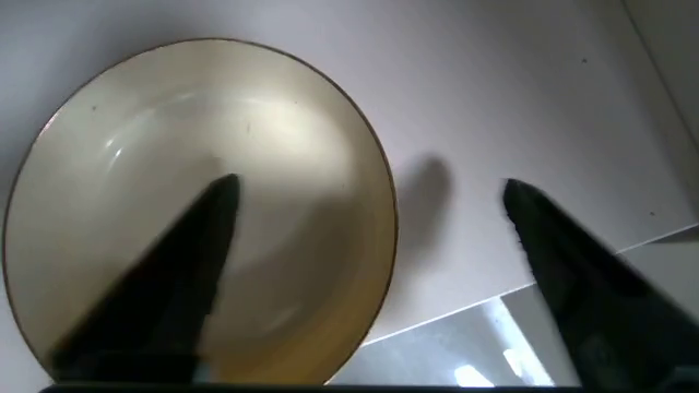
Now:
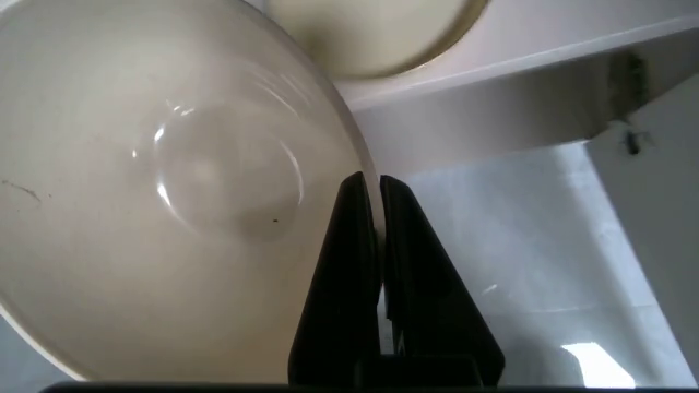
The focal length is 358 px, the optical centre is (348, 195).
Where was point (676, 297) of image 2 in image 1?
out of view
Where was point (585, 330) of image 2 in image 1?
out of view
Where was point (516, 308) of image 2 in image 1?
out of view
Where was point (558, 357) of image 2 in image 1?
out of view
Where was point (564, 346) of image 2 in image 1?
out of view
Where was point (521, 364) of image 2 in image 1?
out of view
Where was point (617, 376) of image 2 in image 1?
out of view
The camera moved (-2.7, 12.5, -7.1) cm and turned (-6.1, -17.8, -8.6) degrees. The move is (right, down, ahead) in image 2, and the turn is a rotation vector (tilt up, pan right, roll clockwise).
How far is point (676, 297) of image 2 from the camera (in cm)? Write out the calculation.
Same point in image 1: out of view, so can't triangulate
Depth by eye ≈ 38.3 cm
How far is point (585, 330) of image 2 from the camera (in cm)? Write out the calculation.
Same point in image 1: out of view, so can't triangulate
Depth by eye ≈ 54.3 cm
